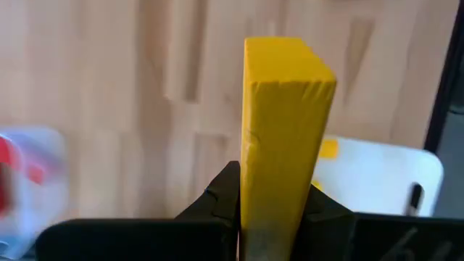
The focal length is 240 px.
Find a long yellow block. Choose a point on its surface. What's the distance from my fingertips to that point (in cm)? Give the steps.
Where the fingertips would meet: pixel (255, 173), depth: about 11.0 cm
Long yellow block: pixel (288, 80), depth: about 4.7 cm
Forward = object depth - fingertip depth = 4.7 - 11.0 = -6.3 cm
Right of the fingertips: about 0.1 cm
Down from the fingertips: about -3.0 cm
Total distance = sqrt(forward^2 + right^2 + down^2) = sqrt((-6.3)^2 + 0.1^2 + (-3.0)^2) = 7.0 cm
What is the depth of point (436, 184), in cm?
24.8
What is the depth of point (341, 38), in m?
0.299
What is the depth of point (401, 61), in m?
0.306
